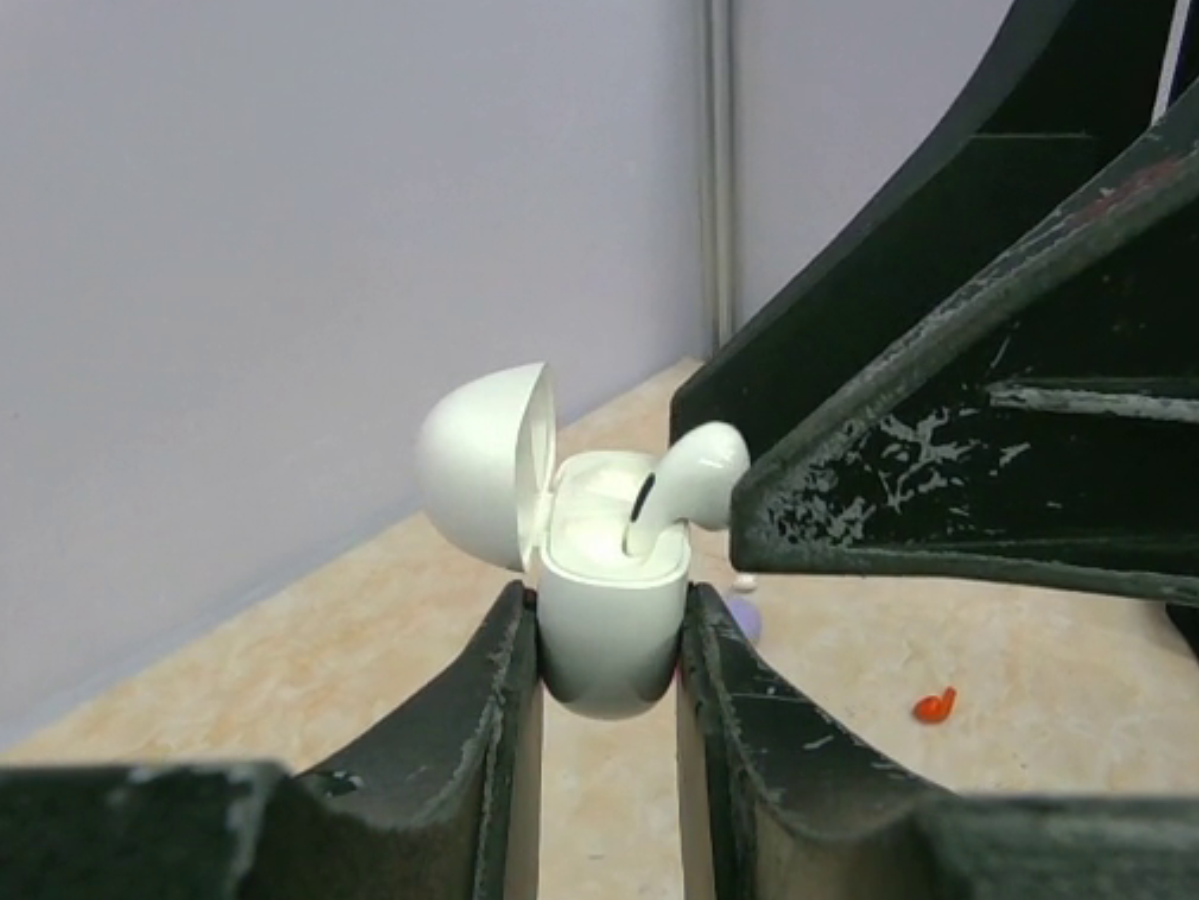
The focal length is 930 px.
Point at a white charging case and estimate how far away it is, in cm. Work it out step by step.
Location: (533, 516)
Edges: (467, 384), (670, 671)
Apparent size = sqrt((670 - 467)^2 + (671 - 384)^2) = 352 px
Actual size: about 4.8 cm
Distance = focal length * actual size / apparent size = 930 * 4.8 / 352 = 12.7 cm
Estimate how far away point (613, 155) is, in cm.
82.9
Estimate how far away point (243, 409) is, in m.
0.639
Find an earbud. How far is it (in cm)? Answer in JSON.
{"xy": [701, 468], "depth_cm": 12.4}
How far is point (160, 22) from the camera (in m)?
0.526
